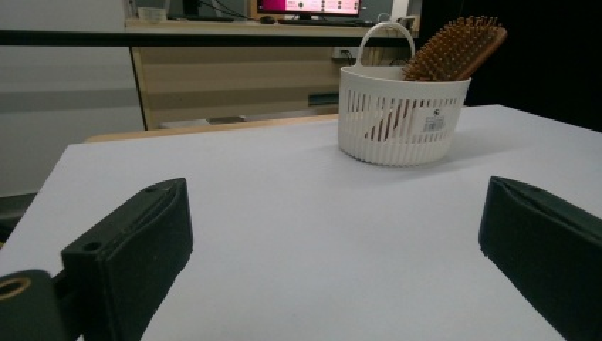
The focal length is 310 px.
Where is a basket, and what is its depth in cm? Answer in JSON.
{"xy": [398, 114], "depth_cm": 33.7}
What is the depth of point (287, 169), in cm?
35.4
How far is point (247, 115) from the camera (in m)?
1.559
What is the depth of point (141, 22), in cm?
119.0
